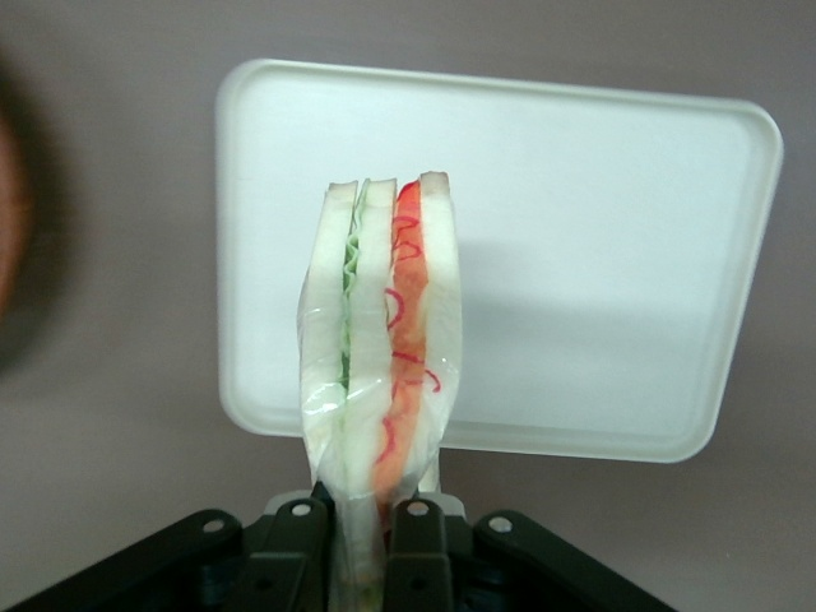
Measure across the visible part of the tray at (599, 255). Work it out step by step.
True size ≈ 27.2 cm
Edges: (473, 450), (503, 81)
Size in pixels = √((503 − 473)² + (450 − 81)²) = 370 px
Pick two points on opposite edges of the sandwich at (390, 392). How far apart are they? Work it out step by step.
True size ≈ 4.3 cm
Edges: (299, 395), (456, 390)
Size in pixels = √((456 − 299)² + (395 − 390)²) = 157 px
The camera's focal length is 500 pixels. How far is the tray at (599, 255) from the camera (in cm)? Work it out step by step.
Distance = focal length × true size / size in pixels = 500 × 27.2 / 370 = 36.8 cm
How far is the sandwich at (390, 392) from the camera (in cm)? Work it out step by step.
Distance = focal length × true size / size in pixels = 500 × 4.3 / 157 = 13.7 cm
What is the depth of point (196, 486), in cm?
40.4
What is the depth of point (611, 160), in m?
0.34
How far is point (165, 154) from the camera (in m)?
0.34
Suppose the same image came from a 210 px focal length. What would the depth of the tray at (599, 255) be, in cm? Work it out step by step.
Distance = focal length × true size / size in pixels = 210 × 27.2 / 370 = 15.4 cm
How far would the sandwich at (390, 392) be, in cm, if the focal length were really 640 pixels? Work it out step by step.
Distance = focal length × true size / size in pixels = 640 × 4.3 / 157 = 17.5 cm
